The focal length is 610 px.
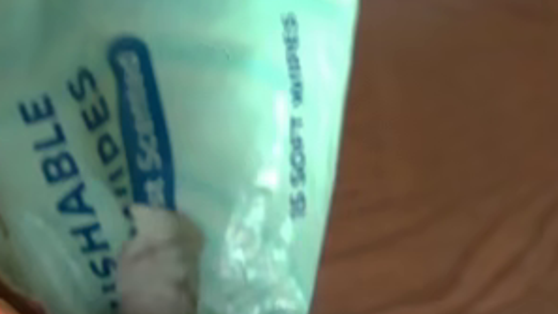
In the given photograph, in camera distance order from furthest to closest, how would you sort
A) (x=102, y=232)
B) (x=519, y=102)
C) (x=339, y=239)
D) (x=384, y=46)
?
(x=519, y=102), (x=384, y=46), (x=339, y=239), (x=102, y=232)

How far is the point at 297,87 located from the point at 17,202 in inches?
1.32

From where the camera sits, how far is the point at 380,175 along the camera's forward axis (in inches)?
13.23

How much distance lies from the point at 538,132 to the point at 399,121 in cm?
15.9

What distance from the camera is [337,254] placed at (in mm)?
295

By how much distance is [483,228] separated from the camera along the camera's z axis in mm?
384

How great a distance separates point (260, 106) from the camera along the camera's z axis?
0.219 ft

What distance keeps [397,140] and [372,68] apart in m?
0.04

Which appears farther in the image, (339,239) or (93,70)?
(339,239)

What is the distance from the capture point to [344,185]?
0.31m

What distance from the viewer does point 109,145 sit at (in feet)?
0.21

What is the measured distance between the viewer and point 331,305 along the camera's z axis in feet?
0.93

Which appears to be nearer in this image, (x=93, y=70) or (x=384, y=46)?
(x=93, y=70)

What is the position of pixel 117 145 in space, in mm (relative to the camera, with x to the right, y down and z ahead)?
(-17, -1, 64)

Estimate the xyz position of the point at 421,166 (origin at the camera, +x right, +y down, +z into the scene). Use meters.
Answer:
(0.079, 0.005, 0.363)

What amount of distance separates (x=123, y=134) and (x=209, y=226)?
0.044 ft

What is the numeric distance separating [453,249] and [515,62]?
19.2 centimetres

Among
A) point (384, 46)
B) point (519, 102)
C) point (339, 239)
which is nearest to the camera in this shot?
point (339, 239)

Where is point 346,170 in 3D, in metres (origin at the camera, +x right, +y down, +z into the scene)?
(0.033, 0.007, 0.319)

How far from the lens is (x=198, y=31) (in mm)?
67

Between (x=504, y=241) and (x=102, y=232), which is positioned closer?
(x=102, y=232)

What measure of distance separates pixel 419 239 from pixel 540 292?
113 mm

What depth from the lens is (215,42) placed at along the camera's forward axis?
6.7 cm
